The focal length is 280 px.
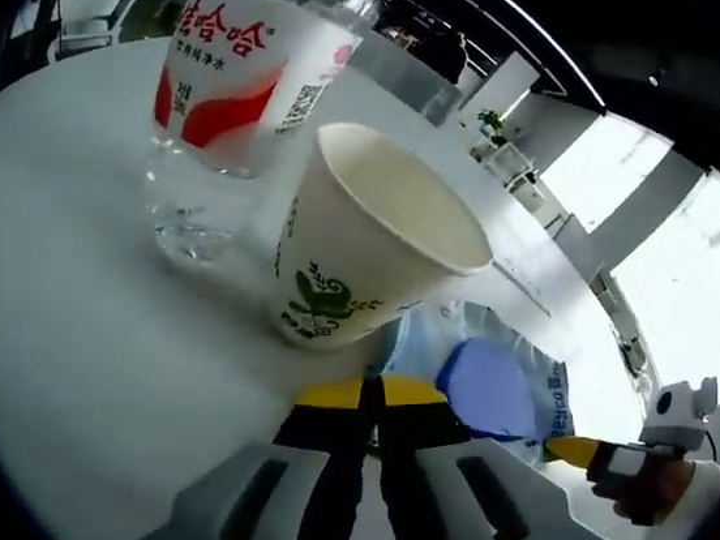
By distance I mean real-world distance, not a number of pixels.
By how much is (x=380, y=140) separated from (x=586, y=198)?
3740 millimetres

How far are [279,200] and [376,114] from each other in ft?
1.186

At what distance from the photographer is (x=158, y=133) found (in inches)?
2.45

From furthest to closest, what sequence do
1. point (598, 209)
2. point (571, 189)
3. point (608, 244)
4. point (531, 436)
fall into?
point (571, 189) > point (598, 209) > point (608, 244) > point (531, 436)

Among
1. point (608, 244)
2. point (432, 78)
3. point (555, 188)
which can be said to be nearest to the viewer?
point (432, 78)

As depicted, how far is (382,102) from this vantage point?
542 millimetres

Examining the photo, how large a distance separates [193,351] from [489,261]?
0.384ft

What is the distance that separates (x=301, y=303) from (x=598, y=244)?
320.4 cm

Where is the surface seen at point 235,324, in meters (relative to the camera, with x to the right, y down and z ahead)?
(-0.054, 0.024, 0.110)

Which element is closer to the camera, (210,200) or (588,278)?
(210,200)

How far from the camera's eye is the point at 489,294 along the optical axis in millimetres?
260

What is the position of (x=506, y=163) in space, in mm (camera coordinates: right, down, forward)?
(1647, -1184, 2622)

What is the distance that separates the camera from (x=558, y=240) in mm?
1080

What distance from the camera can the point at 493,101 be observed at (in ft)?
13.304

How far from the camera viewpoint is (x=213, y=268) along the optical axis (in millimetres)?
118

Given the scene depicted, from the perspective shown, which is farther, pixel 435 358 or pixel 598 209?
pixel 598 209

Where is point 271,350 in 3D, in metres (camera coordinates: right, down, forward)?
(-0.038, 0.035, 0.113)

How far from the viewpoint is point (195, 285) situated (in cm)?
10.8

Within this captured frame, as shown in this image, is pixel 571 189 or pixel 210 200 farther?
pixel 571 189

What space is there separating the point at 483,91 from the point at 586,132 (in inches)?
83.66

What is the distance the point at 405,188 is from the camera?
4.36 inches

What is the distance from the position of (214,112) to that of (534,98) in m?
6.943

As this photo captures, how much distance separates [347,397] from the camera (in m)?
0.092
